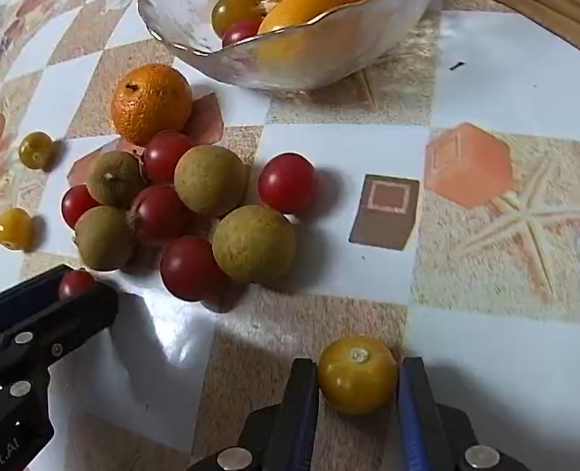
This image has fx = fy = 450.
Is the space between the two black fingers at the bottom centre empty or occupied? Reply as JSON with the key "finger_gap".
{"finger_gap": "occupied"}
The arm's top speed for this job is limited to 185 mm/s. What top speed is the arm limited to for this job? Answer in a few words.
185 mm/s
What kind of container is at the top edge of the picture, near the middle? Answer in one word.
Bowl
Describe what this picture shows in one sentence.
Black gripper fingers are around a small yellow fruit on a patterned surface, near a cluster of red and greenish round fruits, an orange one and a clear glass container.
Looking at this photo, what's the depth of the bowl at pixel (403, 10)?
13.2 centimeters
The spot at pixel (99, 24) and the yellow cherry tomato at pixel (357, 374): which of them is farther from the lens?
the spot at pixel (99, 24)
